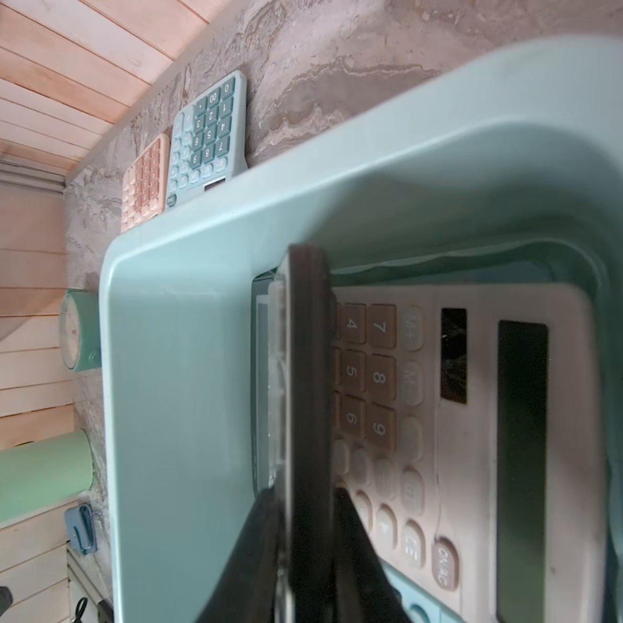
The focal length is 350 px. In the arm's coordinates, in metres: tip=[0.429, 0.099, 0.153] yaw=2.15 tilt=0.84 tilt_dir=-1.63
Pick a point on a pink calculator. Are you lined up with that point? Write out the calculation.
Pink calculator: at (448, 404)
Going straight down, the gripper lands at: (417, 436)
Gap right in the picture ~ 0.013 m
Gap up in the picture ~ 0.015 m
Picture right, in the arm's axes = (cos(yaw), sin(yaw)) = (cos(2.15), sin(2.15)) = (-0.547, 0.837)
Picture up, in the arm's axes = (-sin(yaw), cos(yaw)) = (-0.837, -0.547)
Move = gap right * picture right + gap up * picture up = 0.013 * (-0.547, 0.837) + 0.015 * (-0.837, -0.547) = (-0.020, 0.003) m
Target = tip + move = (0.429, 0.099) + (-0.020, 0.003) = (0.409, 0.102) m
Length of the move = sqrt((-0.020)**2 + 0.003**2) = 0.02022 m
Lined up (within 0.02 m)? 0.02022 >= 0.02, so no
